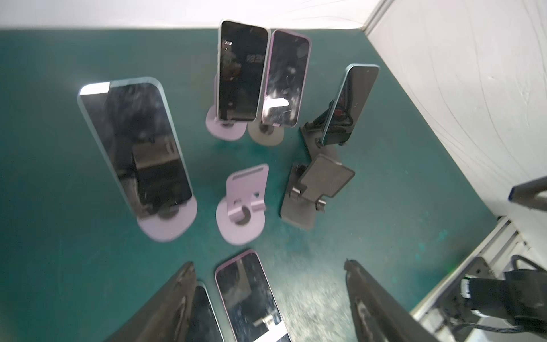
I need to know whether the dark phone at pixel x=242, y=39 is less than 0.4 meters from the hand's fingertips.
Yes
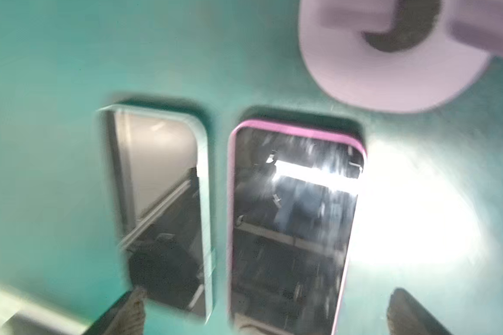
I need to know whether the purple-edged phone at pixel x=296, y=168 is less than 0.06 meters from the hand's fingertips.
No
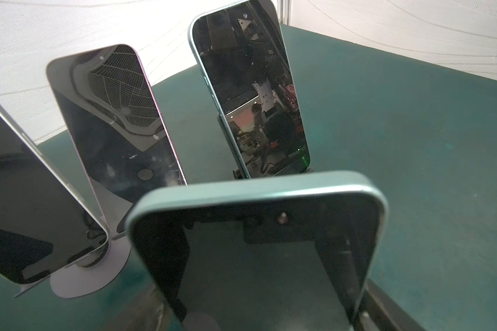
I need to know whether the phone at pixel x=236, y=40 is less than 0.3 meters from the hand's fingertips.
Yes
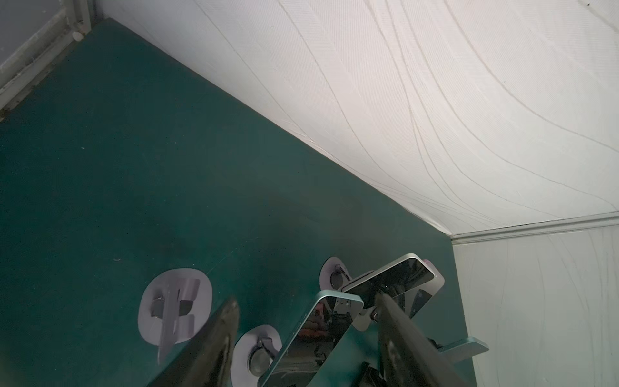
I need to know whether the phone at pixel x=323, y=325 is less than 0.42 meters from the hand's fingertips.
Yes
